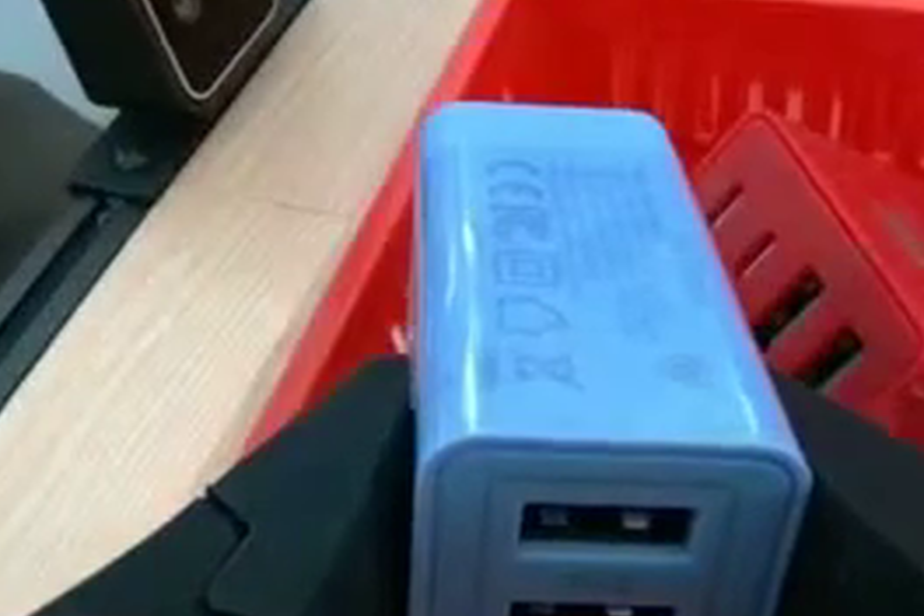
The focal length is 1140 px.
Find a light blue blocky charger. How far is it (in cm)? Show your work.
Location: (593, 442)
Opposite edges: (416, 464), (811, 478)
Span in the image = sqrt((811 - 416)^2 + (478 - 464)^2) = 395 px
Physical span ≈ 2.7 cm
Depth = focal length * physical span / span in the image = 1140 * 2.7 / 395 = 7.8 cm
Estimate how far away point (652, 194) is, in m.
0.10
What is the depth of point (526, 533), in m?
0.08
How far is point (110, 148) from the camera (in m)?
0.25
